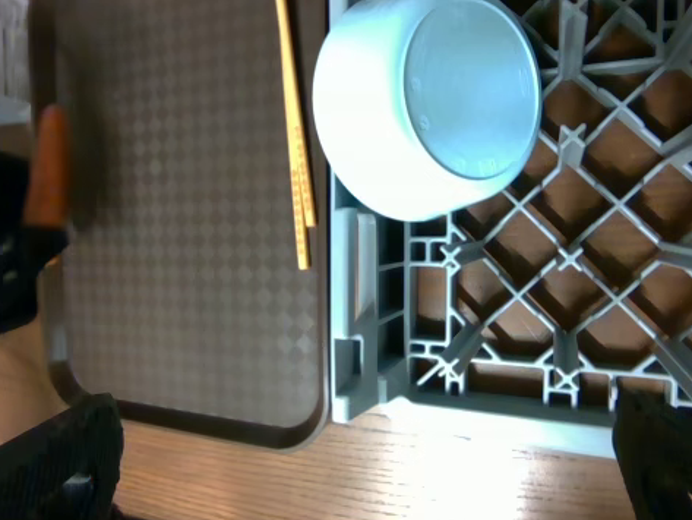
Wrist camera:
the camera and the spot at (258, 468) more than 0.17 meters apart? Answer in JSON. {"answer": true}
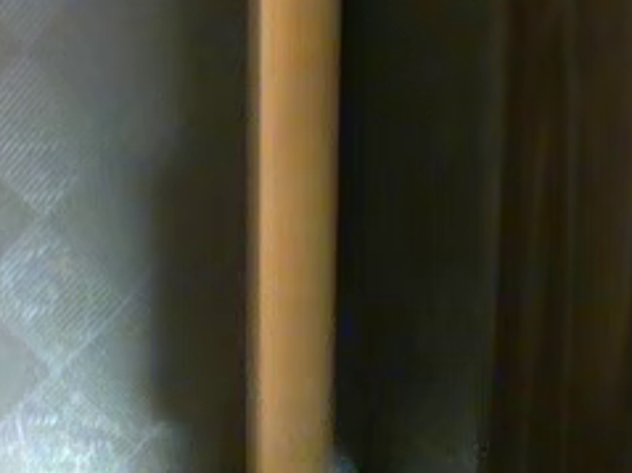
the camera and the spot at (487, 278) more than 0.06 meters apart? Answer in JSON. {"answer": true}
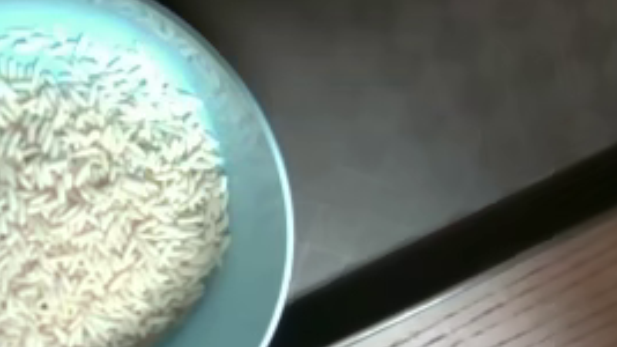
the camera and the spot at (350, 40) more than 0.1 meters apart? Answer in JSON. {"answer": true}
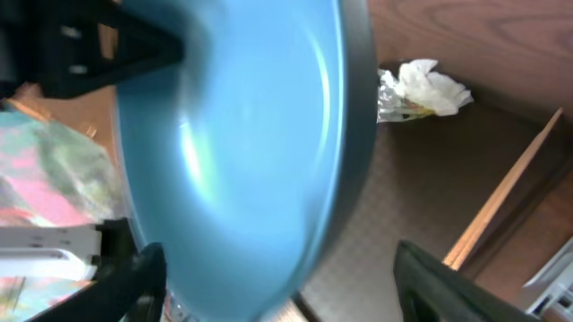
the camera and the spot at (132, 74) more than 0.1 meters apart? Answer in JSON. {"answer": true}
